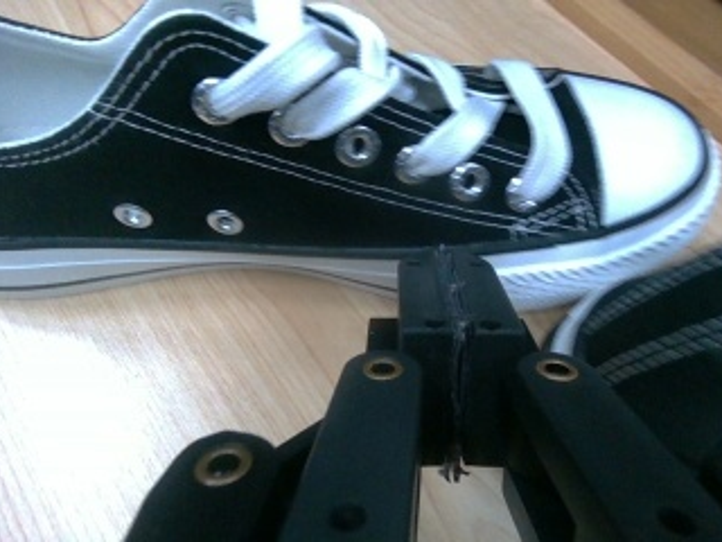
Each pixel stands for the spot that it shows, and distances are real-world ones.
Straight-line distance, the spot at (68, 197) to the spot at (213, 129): 4 centimeters.
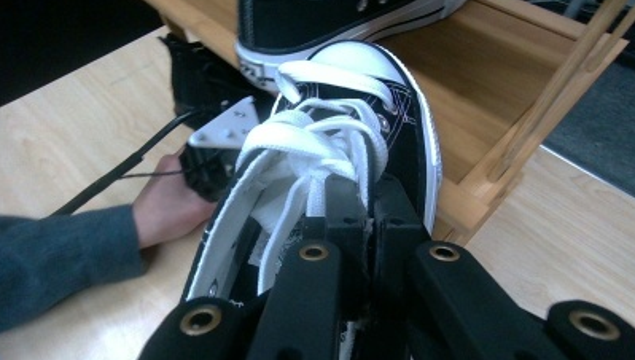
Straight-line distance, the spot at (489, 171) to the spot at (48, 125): 60 centimeters.
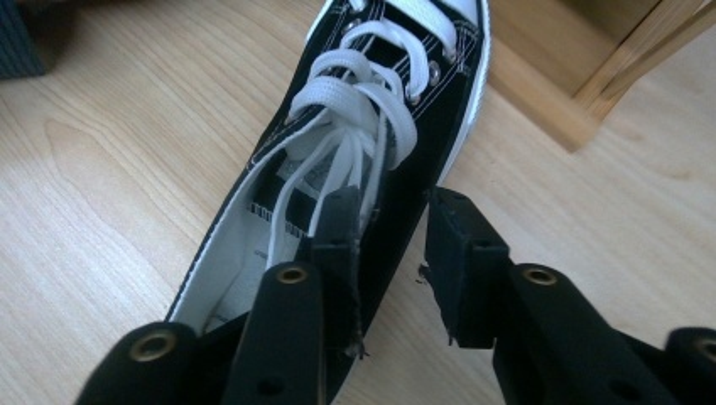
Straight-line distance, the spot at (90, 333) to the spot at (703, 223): 31 centimeters.
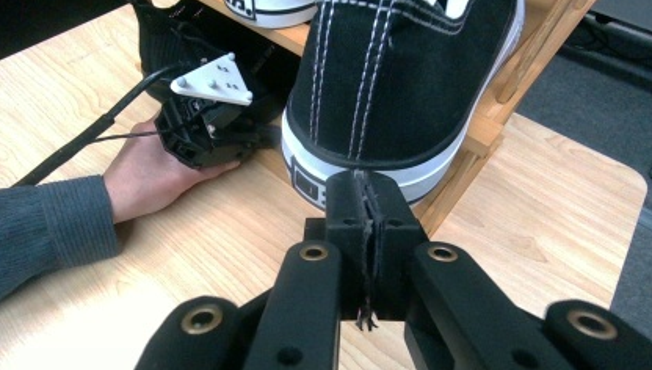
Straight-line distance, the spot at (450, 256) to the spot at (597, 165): 46 centimeters.
